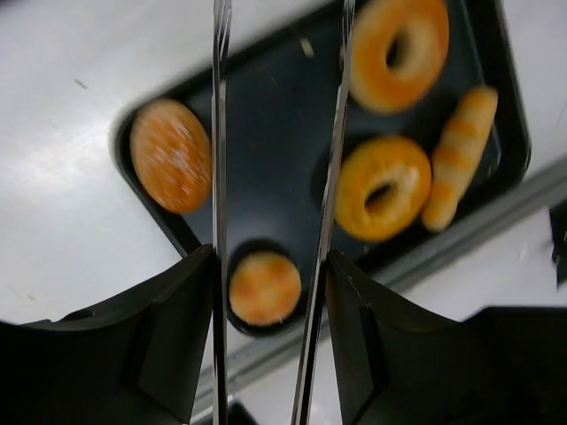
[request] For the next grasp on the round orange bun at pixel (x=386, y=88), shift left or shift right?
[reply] Right.
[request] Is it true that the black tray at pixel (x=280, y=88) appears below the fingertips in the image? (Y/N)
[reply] N.
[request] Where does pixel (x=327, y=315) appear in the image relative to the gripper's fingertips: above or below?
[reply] Below.
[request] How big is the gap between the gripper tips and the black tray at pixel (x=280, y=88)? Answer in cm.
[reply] ~18.4 cm.
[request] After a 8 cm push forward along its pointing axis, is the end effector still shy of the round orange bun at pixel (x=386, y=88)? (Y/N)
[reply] Y.
